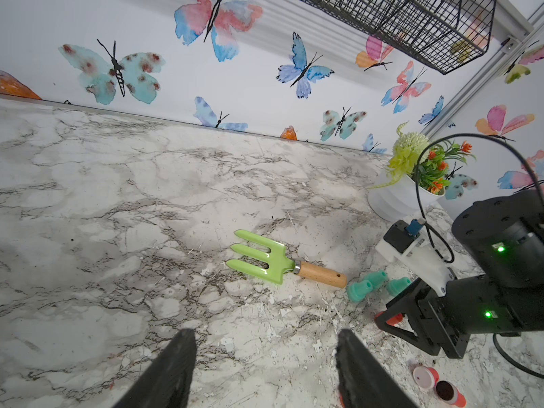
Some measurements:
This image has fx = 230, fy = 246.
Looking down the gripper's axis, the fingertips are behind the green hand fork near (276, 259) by 22.6 centimetres.
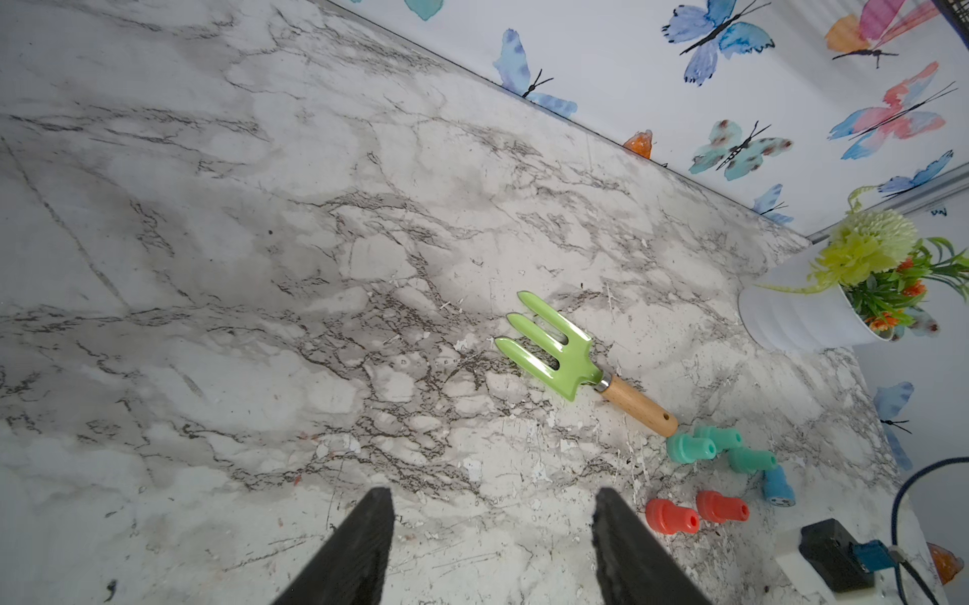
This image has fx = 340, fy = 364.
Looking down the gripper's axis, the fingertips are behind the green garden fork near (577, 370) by 19.8 centimetres.
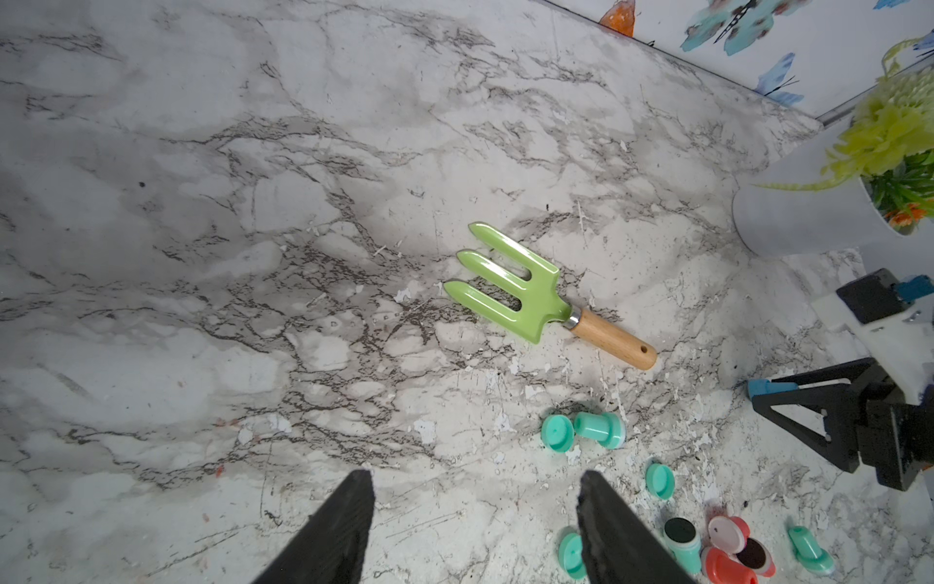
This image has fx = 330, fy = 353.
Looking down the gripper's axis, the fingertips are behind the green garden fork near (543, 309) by 17.9 centimetres.
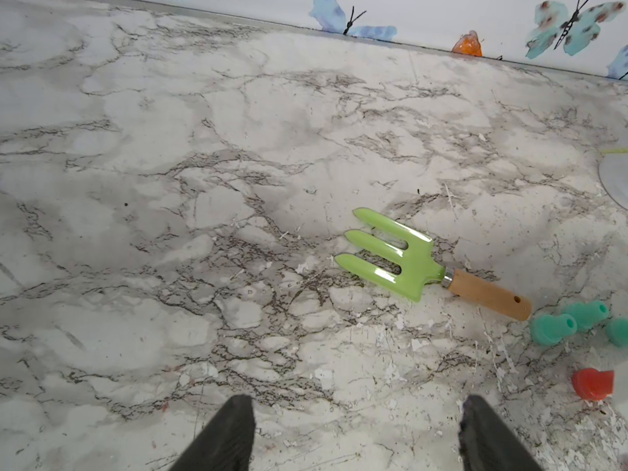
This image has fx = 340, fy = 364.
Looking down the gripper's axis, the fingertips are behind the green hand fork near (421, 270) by 21.5 centimetres.
